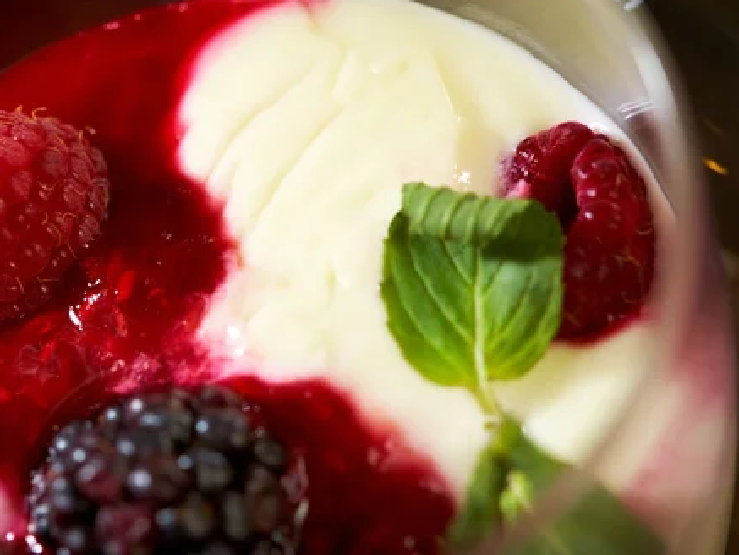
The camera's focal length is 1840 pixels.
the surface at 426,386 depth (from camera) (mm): 164
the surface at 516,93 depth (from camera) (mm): 188
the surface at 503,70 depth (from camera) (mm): 191
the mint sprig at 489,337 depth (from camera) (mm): 163
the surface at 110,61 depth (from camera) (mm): 196
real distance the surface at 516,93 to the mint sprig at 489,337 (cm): 3.5
